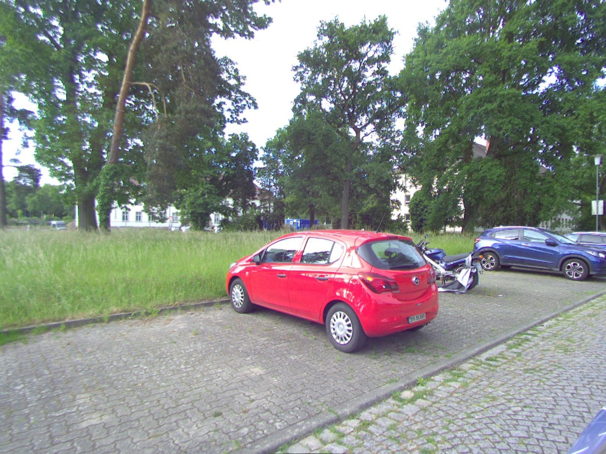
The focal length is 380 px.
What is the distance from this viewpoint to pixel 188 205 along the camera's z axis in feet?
165

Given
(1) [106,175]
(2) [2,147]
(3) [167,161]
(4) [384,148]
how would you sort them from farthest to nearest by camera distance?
1. (2) [2,147]
2. (4) [384,148]
3. (1) [106,175]
4. (3) [167,161]

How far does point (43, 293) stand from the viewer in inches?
246

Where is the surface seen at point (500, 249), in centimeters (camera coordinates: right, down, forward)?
(690, 76, 1297)

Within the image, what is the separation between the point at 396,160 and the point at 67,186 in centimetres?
2421

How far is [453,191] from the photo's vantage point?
3149cm

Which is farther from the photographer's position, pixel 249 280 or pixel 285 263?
pixel 249 280

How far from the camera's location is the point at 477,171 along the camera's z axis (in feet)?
101

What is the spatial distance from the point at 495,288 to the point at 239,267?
20.5 feet

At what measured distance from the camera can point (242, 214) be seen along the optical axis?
52.3 meters

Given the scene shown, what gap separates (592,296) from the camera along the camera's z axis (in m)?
8.43

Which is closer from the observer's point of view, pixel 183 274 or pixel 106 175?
pixel 183 274

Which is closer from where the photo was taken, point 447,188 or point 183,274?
point 183,274

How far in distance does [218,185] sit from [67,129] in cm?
3104

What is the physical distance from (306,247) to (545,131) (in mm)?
29235

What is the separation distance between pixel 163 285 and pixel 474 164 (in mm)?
30834

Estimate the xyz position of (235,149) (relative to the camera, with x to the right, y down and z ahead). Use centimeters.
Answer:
(-970, -1084, 5455)

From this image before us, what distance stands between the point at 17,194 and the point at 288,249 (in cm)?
3906

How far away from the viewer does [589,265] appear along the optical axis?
11.0 metres

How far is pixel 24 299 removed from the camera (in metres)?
5.84

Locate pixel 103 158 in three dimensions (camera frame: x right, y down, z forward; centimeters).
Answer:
(-1379, -458, 2641)

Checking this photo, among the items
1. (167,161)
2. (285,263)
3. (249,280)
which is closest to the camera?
(285,263)

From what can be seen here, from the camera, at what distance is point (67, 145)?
2341cm
